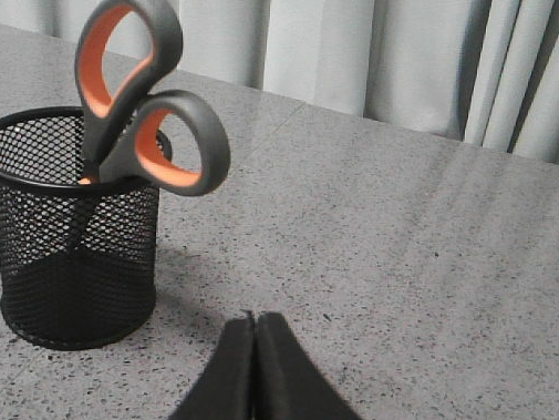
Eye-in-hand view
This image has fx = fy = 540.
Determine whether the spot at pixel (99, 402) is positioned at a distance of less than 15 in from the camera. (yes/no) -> Yes.
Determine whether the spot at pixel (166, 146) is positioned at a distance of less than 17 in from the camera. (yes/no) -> Yes.
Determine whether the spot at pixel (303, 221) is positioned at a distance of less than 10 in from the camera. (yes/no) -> No.
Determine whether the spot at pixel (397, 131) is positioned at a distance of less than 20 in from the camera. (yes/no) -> No.
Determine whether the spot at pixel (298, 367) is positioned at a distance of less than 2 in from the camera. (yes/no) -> No.
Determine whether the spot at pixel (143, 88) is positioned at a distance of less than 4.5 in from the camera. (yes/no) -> No.
